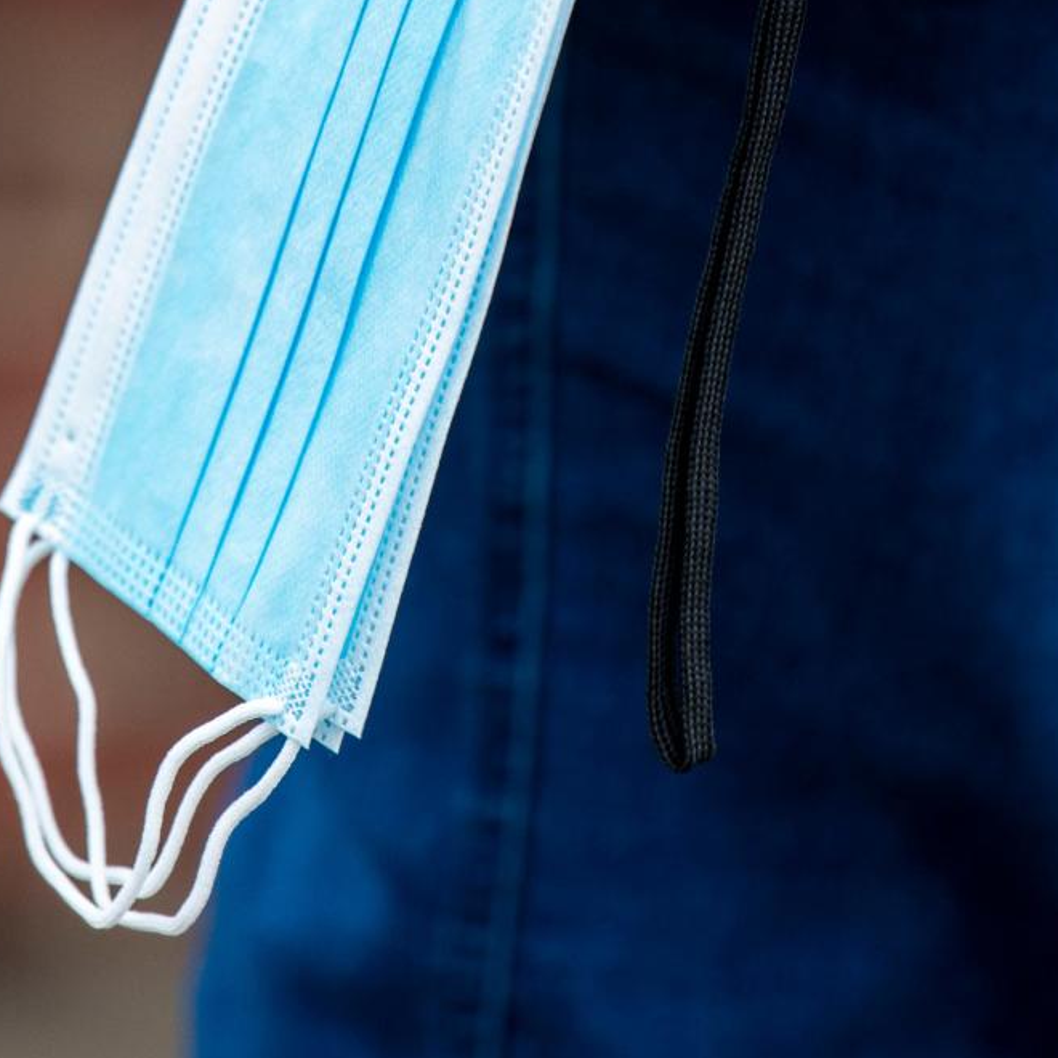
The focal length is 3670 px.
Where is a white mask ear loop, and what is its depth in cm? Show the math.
Location: (87, 768)
Edges: (8, 542), (197, 912)
Span in pixels = √((197 − 8)² + (912 − 542)²) = 415 px
Physical span ≈ 8.1 cm
Depth = focal length × physical span / span in pixels = 3670 × 8.1 / 415 = 71.6 cm
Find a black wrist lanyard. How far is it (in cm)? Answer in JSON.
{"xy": [722, 308], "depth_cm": 68.6}
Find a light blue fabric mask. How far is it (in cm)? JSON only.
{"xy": [303, 258], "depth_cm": 71.1}
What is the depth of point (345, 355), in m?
0.696
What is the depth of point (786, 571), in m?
0.844
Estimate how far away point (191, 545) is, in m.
0.725
